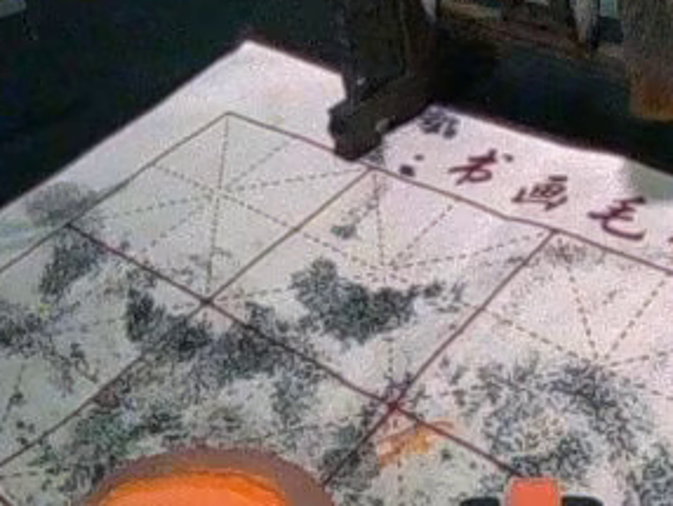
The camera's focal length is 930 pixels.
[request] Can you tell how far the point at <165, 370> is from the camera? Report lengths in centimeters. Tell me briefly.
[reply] The camera sees the point at <165, 370> at a depth of 35.3cm.
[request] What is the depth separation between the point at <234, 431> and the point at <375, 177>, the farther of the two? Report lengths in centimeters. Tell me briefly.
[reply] The front-to-back separation from the point at <234, 431> back to the point at <375, 177> is 8.8cm.
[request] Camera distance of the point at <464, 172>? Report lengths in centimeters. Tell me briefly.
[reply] The point at <464, 172> sits 39.9cm from the camera.
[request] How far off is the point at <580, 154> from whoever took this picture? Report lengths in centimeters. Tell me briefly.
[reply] The z-distance from the camera to the point at <580, 154> is 38.9cm.
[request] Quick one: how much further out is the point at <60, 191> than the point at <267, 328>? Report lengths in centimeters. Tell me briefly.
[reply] Behind the point at <267, 328>, at a greater camera distance, sits the point at <60, 191>, by 10.3cm.
